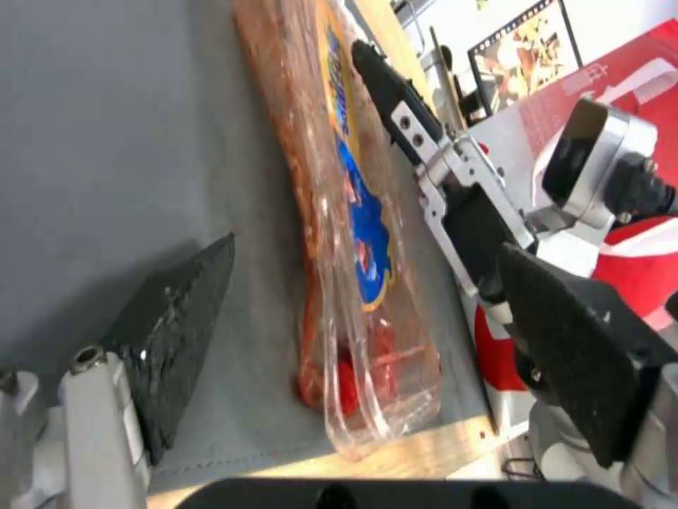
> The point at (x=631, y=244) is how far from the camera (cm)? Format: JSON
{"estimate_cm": 28}
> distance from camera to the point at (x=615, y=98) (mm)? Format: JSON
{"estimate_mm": 324}
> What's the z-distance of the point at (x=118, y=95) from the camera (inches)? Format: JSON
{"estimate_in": 5}
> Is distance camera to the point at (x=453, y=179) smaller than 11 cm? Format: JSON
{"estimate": false}
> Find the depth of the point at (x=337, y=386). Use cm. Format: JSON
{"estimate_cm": 14}
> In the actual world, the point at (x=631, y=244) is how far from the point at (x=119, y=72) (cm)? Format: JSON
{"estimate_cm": 37}
